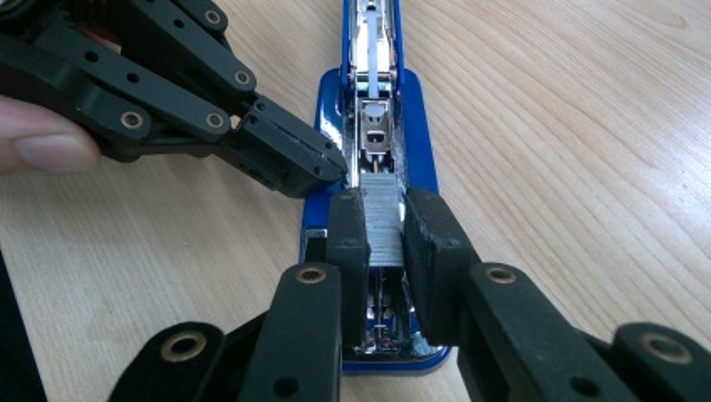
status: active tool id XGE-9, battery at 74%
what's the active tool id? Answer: the active tool id is XGE-9.
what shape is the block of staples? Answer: a rectangular strip
what depth is pixel (x=334, y=81) at Answer: The camera is 0.172 m from pixel (x=334, y=81).
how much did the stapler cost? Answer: i can't tell the stapler's price from a photo.
Please tell me the depth of the stapler located at (x=420, y=151) as seen from the camera. Answer: Roughly 0.156 m from the viewpoint.
What's the distance from my viewpoint to the staple strip located at (x=386, y=230)? Answer: I'd say 0.095 m.
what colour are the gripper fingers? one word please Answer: black
